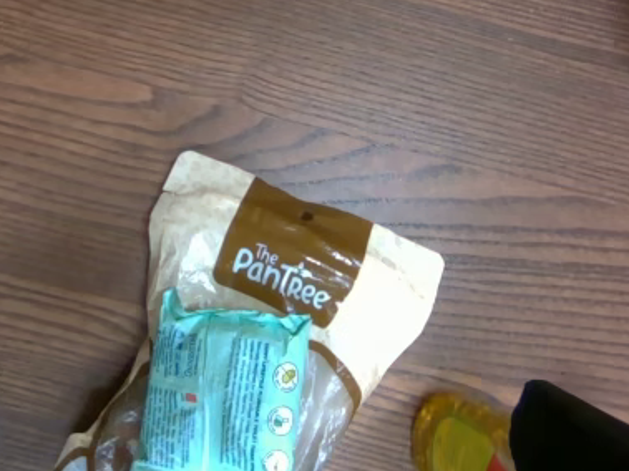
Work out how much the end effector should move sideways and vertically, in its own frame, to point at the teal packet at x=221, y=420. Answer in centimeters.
Left: 1.0 centimeters, then down: 11.7 centimeters.
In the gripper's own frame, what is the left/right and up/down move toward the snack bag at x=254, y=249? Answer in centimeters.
Right: 0.5 centimeters, then down: 6.2 centimeters.
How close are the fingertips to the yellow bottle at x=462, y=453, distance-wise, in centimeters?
20.4 centimeters.
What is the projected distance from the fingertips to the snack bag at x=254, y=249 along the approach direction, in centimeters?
16.6 centimeters.
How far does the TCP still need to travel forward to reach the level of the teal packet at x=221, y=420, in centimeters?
10.6 centimeters.
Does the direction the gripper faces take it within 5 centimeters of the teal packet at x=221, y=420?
No.
